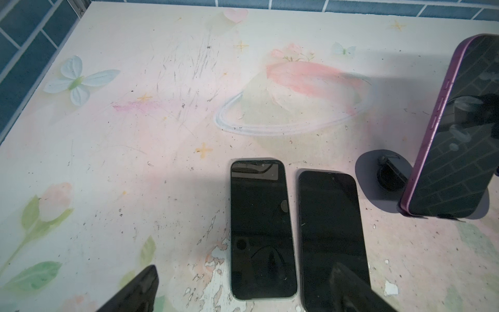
Could you work out the full three-part move from my fingertips to the purple-edged phone at (444, 173)? Report lengths in centimetres. Answer: Right: 18.9 centimetres / up: 1.3 centimetres / forward: 8.0 centimetres.
How far sideways must you move the gripper to be aligned with the dark phone at (262, 249)? Report lengths in centimetres. Answer: Right: 2.4 centimetres.
Would a 10 centimetres advance of the TCP along its approach vector fall short of the dark phone at (262, 249)? Answer: No.
